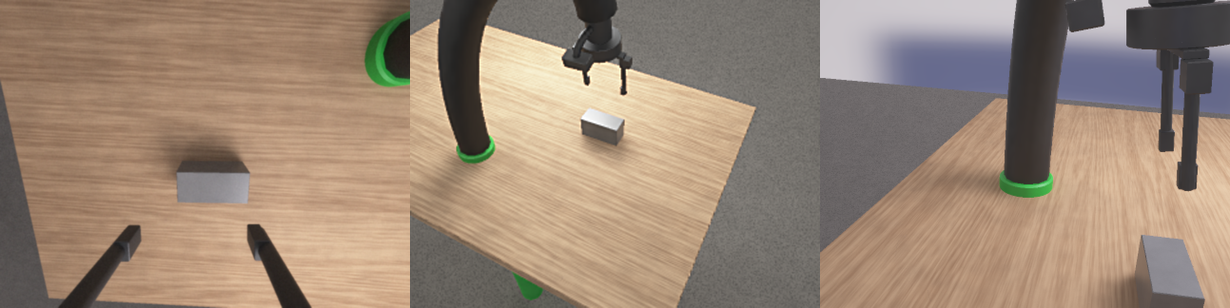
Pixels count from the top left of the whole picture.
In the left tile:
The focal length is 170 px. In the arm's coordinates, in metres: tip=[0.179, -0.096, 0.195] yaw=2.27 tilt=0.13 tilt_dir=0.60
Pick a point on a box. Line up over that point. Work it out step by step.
Box: at (212, 182)
Going straight down, the gripper lands at: (200, 176)
Gap right in the image ~ 0.016 m
Gap up in the image ~ -0.009 m
Image right, in the arm's axes = (cos(yaw), sin(yaw)) = (cos(2.27), sin(2.27)) = (-0.644, 0.765)
Image up, in the arm's axes = (-sin(yaw), cos(yaw)) = (-0.765, -0.644)
Move = gap right * image right + gap up * image up = 0.016 * (-0.644, 0.765) + (-0.009) * (-0.765, -0.644) = (-0.003, 0.018) m
Goal = tip + move = (0.179, -0.096) + (-0.003, 0.018) = (0.176, -0.078) m
Distance to move = sqrt((-0.003)**2 + 0.018**2) = 0.018 m
Already lined up (within 0.02 m)? 0.018 < 0.02, so yes
